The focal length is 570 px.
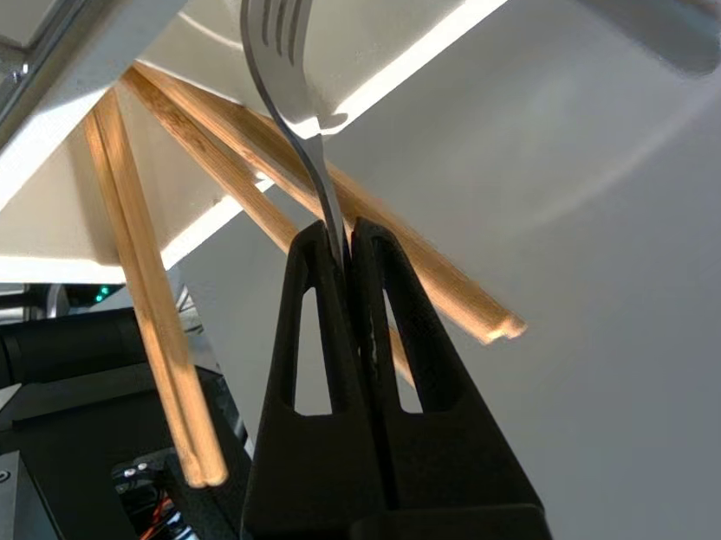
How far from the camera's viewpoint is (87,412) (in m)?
0.43

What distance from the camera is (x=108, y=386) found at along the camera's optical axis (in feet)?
1.51

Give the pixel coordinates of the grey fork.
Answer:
(282, 43)

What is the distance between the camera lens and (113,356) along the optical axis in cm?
52.0

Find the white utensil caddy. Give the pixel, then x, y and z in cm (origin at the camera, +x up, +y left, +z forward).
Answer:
(39,239), at (0.9, 9.0, 15.0)

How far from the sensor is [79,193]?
6.52 inches

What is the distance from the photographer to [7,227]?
0.14 m

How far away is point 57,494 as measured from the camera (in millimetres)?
365

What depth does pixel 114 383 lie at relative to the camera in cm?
46.3

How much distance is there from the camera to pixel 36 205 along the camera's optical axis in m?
0.15
